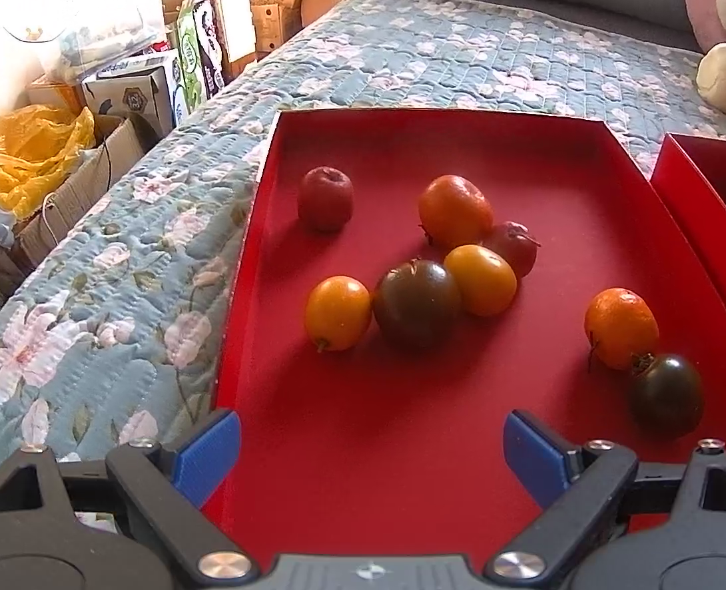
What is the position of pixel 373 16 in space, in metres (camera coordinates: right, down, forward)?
(0.011, -0.348, 0.556)

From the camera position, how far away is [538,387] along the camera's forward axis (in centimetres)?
21.6

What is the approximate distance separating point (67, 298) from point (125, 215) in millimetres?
81

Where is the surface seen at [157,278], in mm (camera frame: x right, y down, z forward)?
(-114, -10, 260)

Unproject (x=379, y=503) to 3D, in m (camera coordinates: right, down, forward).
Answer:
(0.006, 0.082, 0.184)

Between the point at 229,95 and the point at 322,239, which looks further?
the point at 229,95

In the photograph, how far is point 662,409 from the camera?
0.587 ft

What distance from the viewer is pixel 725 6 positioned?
0.440m

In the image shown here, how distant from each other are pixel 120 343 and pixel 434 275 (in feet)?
0.520

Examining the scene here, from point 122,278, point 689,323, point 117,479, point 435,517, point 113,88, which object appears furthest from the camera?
point 113,88

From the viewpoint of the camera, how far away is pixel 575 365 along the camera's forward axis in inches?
8.80

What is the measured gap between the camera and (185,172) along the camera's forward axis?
339 millimetres

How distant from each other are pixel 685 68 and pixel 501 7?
27.0cm

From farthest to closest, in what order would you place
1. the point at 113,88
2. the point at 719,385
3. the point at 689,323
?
1. the point at 113,88
2. the point at 689,323
3. the point at 719,385

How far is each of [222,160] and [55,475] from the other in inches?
11.84

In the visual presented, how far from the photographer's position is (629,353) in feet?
0.661

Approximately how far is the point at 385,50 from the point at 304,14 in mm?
1543

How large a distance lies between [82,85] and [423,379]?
1.113 m

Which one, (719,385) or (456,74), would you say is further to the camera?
(456,74)

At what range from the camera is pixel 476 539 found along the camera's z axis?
172mm

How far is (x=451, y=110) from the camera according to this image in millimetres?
329

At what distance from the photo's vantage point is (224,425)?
0.125 metres

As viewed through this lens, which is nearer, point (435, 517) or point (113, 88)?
point (435, 517)
